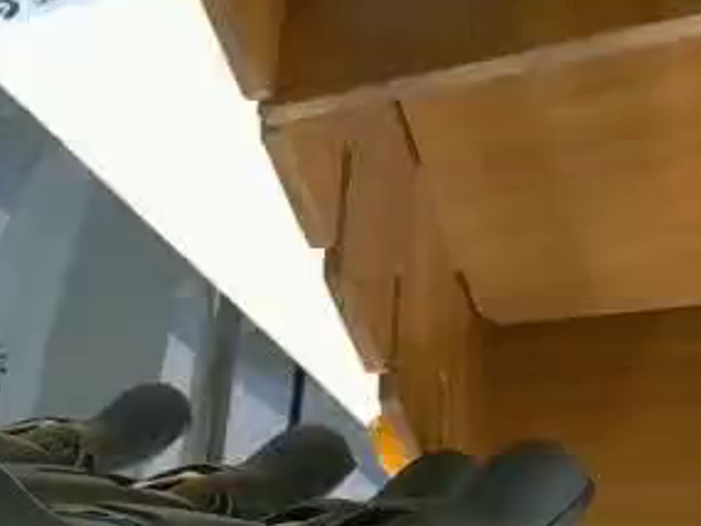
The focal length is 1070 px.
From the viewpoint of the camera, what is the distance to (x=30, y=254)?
4.038 ft

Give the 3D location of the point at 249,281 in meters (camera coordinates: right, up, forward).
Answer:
(-0.037, -0.006, 0.384)

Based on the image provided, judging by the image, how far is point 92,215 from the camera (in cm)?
123.1

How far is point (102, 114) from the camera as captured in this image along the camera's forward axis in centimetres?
29.9

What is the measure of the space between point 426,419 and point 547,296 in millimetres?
43

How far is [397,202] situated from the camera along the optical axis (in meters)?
0.183

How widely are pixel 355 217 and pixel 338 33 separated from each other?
0.034m

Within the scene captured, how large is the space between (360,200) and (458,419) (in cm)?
5.5

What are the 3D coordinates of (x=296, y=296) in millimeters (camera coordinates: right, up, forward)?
(-21, -12, 392)

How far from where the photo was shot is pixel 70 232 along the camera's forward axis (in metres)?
1.217

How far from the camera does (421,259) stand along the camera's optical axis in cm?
19.2

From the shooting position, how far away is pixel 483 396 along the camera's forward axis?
0.215 m

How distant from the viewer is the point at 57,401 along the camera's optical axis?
45.16 inches

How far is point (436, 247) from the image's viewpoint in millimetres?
200

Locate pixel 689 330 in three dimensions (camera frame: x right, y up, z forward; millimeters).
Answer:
(63, -12, 206)
